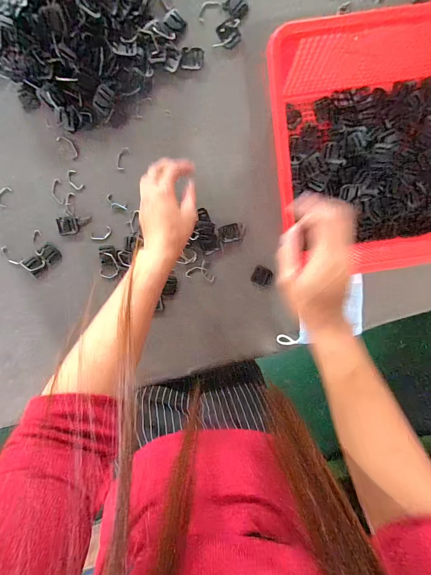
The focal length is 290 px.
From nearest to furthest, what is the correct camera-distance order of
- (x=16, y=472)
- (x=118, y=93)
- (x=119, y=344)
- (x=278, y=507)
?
(x=16, y=472)
(x=119, y=344)
(x=278, y=507)
(x=118, y=93)

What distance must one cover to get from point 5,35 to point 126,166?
0.229 meters

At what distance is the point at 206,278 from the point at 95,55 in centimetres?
37.4

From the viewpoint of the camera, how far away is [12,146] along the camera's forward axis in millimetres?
473

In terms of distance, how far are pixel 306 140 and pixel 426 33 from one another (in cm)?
26.1

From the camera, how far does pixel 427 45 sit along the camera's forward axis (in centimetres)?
47.9

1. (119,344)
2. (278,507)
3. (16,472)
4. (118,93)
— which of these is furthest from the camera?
(118,93)

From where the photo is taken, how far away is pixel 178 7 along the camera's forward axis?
44.2 cm

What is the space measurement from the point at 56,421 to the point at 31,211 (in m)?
0.390

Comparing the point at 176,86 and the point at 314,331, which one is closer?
the point at 314,331

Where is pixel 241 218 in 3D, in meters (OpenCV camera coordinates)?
(0.044, -0.118, 0.496)

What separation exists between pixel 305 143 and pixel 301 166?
0.037m

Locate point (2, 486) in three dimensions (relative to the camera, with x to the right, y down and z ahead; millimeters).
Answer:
(-141, 131, 192)

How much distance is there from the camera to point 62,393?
23.7cm

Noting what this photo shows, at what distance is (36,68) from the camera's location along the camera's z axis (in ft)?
1.411

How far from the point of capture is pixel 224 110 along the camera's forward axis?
46.5 centimetres

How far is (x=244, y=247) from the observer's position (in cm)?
50.7

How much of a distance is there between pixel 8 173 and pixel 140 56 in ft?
0.928

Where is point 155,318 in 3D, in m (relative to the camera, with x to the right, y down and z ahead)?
(-0.106, 0.054, 0.510)

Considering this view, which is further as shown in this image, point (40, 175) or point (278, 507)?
point (40, 175)

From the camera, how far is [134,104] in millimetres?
462

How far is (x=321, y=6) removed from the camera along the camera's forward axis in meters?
0.444

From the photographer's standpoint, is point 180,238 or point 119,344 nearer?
point 119,344
